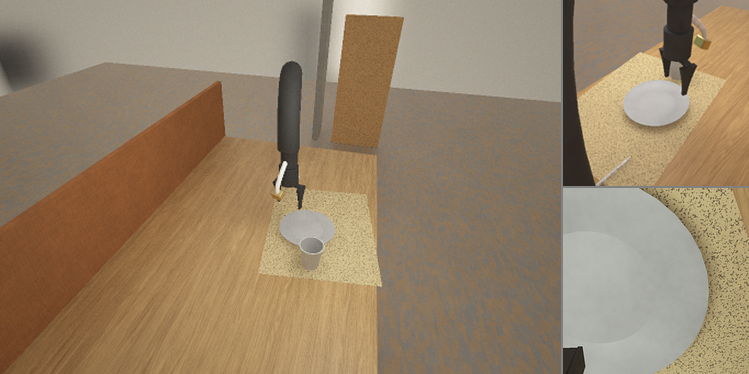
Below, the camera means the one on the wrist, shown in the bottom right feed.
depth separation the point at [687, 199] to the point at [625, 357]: 5.4 centimeters.
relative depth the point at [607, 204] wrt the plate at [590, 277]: -3.4 centimeters.
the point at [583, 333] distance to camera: 22.1 centimeters.
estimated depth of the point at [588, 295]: 20.3 centimeters.
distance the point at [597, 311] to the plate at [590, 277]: 3.4 centimeters.
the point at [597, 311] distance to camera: 21.0 centimeters.
